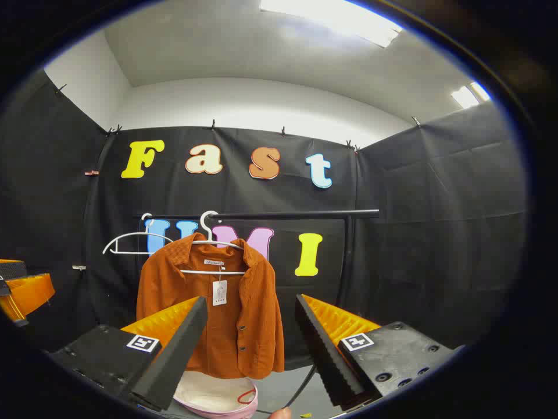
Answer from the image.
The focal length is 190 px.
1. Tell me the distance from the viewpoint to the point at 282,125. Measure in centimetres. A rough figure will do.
approx. 141 cm
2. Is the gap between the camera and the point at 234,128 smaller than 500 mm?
no
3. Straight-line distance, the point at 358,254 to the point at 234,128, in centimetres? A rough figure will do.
approx. 130 cm
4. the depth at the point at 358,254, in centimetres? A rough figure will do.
approx. 115 cm
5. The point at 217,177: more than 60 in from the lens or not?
no
